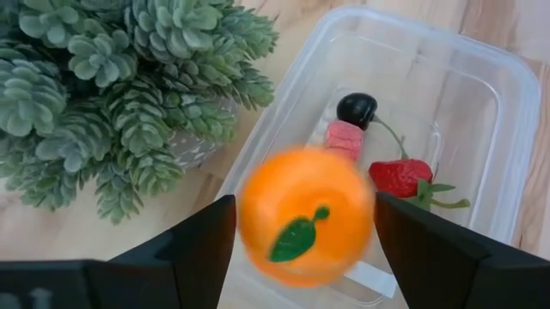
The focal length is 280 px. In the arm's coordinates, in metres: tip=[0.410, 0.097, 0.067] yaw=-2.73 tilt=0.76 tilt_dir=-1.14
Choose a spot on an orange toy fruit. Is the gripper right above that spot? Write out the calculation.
Orange toy fruit: at (306, 217)
Where the gripper would land: (303, 205)
Offset right in the picture ≈ -0.001 m
Offset up in the picture ≈ -0.009 m
Picture right, in the arm's axes = (cos(yaw), sin(yaw)) = (cos(-2.73), sin(-2.73)) = (-0.916, -0.400)
Picture up, in the arm's axes = (-sin(yaw), cos(yaw)) = (0.400, -0.916)
Move = offset right × picture right + offset up × picture up = -0.001 × (-0.916, -0.400) + (-0.009) × (0.400, -0.916) = (-0.003, 0.009) m
Goal = tip + move = (0.410, 0.097) + (-0.003, 0.009) = (0.407, 0.106) m
Length of the move = √((-0.003)² + 0.009²) = 0.009 m
Lined up (within 0.02 m)? 0.009 < 0.02, so yes
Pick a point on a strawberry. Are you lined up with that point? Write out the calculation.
Strawberry: at (400, 175)
Where the gripper would land: (303, 205)
Offset right in the picture ≈ 0.057 m
Offset up in the picture ≈ 0.026 m
Picture right, in the arm's axes = (cos(yaw), sin(yaw)) = (cos(-2.73), sin(-2.73)) = (-0.916, -0.400)
Picture up, in the arm's axes = (-sin(yaw), cos(yaw)) = (0.400, -0.916)
Move = offset right × picture right + offset up × picture up = 0.057 × (-0.916, -0.400) + 0.026 × (0.400, -0.916) = (-0.042, -0.047) m
Goal = tip + move = (0.410, 0.097) + (-0.042, -0.047) = (0.368, 0.050) m
Length of the move = √((-0.042)² + (-0.047)²) = 0.063 m
Lined up (within 0.02 m)? 0.063 ≥ 0.02, so no
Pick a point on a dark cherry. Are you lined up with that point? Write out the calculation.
Dark cherry: at (356, 109)
Where the gripper would land: (303, 205)
Offset right in the picture ≈ 0.039 m
Offset up in the picture ≈ 0.071 m
Picture right, in the arm's axes = (cos(yaw), sin(yaw)) = (cos(-2.73), sin(-2.73)) = (-0.916, -0.400)
Picture up, in the arm's axes = (-sin(yaw), cos(yaw)) = (0.400, -0.916)
Move = offset right × picture right + offset up × picture up = 0.039 × (-0.916, -0.400) + 0.071 × (0.400, -0.916) = (-0.007, -0.081) m
Goal = tip + move = (0.410, 0.097) + (-0.007, -0.081) = (0.403, 0.016) m
Length of the move = √((-0.007)² + (-0.081)²) = 0.081 m
Lined up (within 0.02 m)? 0.081 ≥ 0.02, so no
